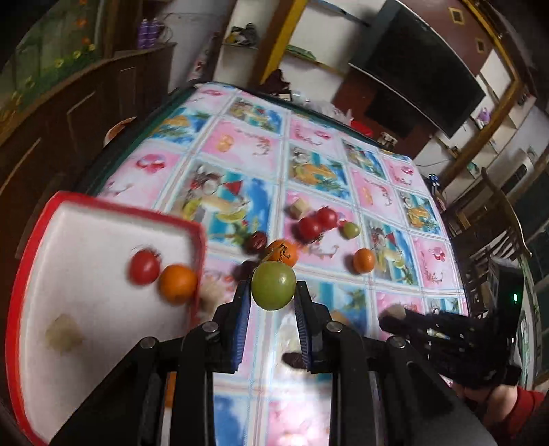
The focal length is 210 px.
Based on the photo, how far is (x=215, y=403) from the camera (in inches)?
5.42

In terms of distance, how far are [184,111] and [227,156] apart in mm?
150

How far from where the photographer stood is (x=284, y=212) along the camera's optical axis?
28.9 cm

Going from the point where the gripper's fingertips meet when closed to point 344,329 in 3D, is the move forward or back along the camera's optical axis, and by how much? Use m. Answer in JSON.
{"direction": "back", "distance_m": 0.058}

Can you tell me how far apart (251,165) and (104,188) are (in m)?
0.222

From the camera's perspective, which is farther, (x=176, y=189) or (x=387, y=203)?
(x=387, y=203)

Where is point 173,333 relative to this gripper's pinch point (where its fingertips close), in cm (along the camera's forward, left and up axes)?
(2.6, 8.8, -5.5)

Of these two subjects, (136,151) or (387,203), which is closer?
(136,151)

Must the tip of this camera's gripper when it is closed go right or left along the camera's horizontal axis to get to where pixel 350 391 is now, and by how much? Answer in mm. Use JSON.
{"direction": "right", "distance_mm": 22}

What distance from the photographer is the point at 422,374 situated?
44mm

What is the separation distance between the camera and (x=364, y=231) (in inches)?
12.80

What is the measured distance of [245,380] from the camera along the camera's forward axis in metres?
0.160

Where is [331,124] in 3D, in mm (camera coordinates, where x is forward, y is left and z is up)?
(553, -177, 321)

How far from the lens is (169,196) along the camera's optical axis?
0.237 m

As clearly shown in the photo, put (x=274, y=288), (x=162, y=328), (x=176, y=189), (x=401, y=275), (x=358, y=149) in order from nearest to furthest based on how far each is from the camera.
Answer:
(x=274, y=288), (x=162, y=328), (x=176, y=189), (x=401, y=275), (x=358, y=149)

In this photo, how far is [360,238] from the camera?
0.313 m

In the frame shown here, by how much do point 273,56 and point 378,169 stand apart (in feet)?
3.669

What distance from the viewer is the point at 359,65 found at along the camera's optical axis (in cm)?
95.6

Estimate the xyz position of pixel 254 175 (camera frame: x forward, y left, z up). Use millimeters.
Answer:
(310, 27, 85)

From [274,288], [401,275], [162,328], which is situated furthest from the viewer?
[401,275]

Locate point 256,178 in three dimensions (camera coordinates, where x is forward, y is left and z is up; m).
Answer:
(0.308, 0.023, 0.079)

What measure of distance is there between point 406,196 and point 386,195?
86 mm

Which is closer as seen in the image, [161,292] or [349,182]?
[161,292]

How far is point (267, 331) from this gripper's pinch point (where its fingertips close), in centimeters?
9.1

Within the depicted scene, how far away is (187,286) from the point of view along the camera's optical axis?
0.162 metres

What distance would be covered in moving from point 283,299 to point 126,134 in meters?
0.361

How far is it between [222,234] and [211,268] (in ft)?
0.145
